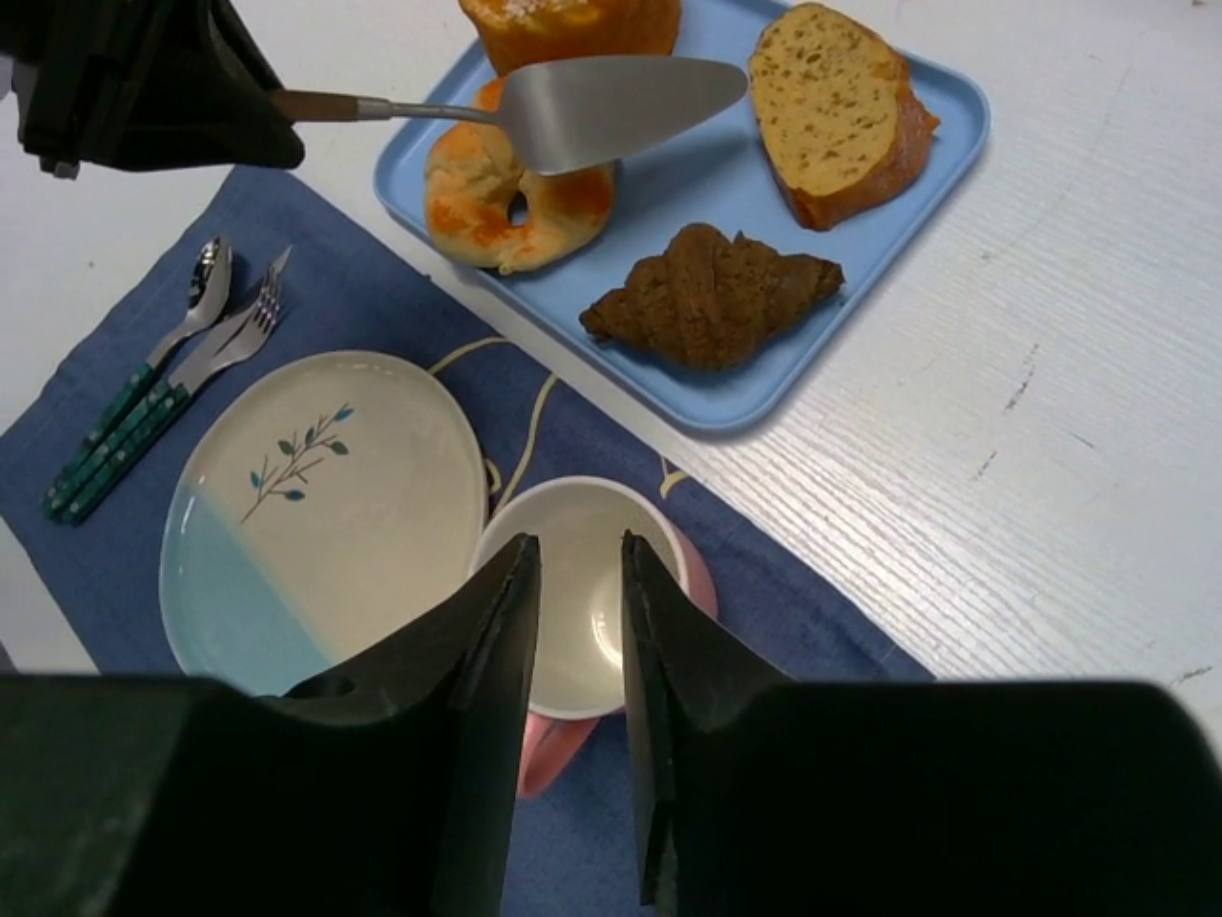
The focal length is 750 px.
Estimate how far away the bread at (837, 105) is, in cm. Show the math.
Actual size: about 7.3 cm
Edges: (763, 143), (907, 71)
Apparent size = sqrt((907 - 763)^2 + (143 - 71)^2) = 161 px
Distance from the camera = focal length * actual size / apparent size = 750 * 7.3 / 161 = 34.0 cm
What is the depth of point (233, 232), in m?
0.505
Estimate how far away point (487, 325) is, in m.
0.413
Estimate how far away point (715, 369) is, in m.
0.367
